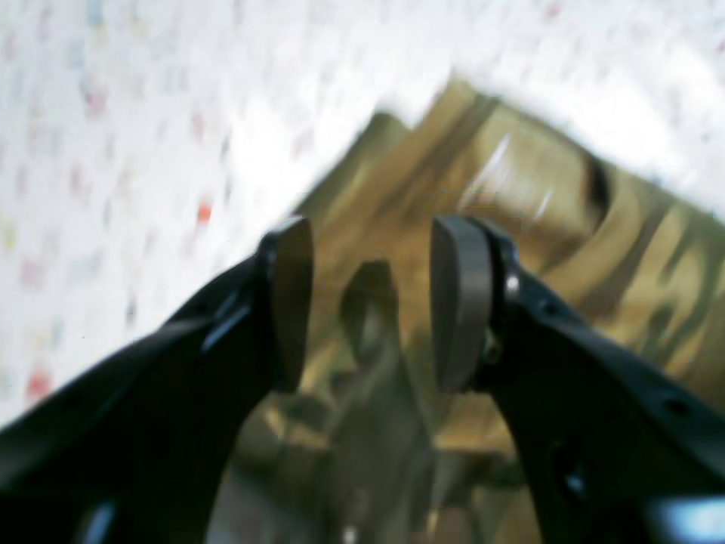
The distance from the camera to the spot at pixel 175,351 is 70 millimetres.
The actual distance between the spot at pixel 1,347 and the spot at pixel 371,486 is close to 182 millimetres.
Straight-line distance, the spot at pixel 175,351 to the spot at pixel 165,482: 21 millimetres.
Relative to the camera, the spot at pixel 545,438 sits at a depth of 75 millimetres.
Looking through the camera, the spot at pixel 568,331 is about 71 millimetres away.
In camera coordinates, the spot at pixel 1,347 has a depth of 197 millimetres.
